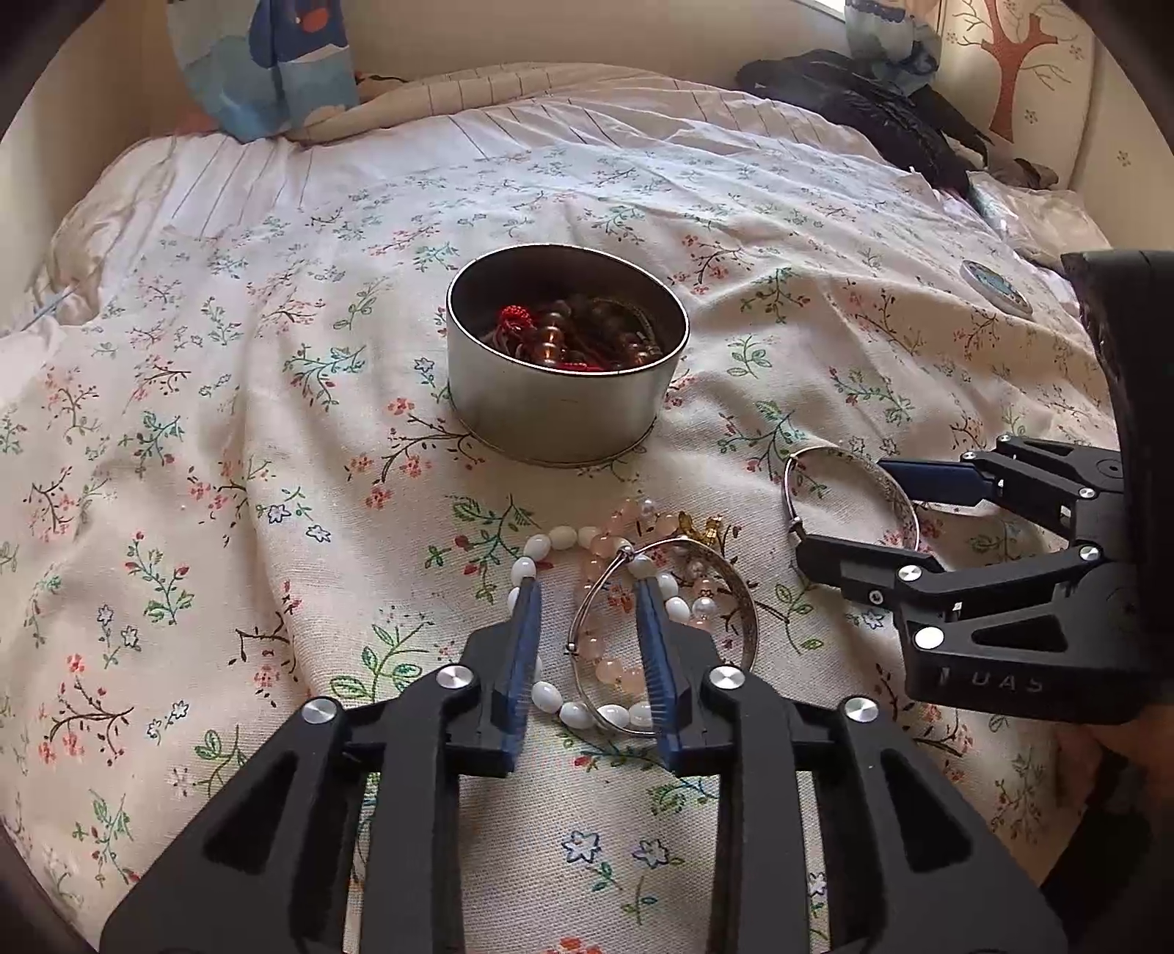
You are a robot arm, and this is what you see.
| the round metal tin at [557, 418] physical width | 9 centimetres |
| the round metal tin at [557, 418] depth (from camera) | 16 centimetres |
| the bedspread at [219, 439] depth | 18 centimetres |
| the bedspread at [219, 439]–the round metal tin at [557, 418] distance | 18 centimetres |
